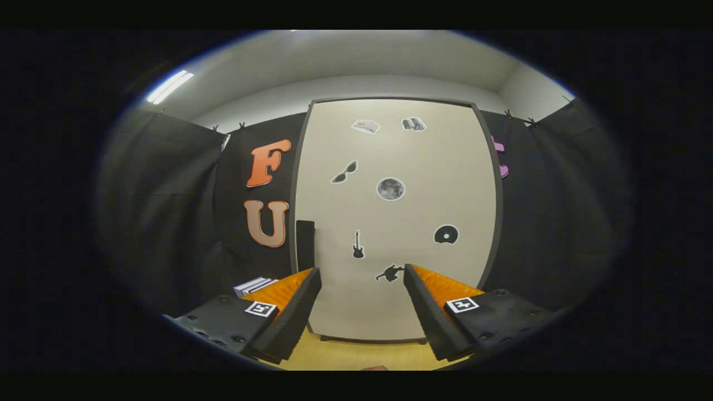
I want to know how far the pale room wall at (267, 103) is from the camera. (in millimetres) Approx. 1527mm.
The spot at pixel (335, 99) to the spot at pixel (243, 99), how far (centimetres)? Approx. 233.4cm.
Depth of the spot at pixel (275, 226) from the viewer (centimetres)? Approx. 84.6cm.
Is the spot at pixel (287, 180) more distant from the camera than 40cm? Yes.
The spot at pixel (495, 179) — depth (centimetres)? Approx. 28.7cm.
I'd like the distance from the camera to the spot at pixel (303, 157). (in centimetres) Approx. 36.4cm.
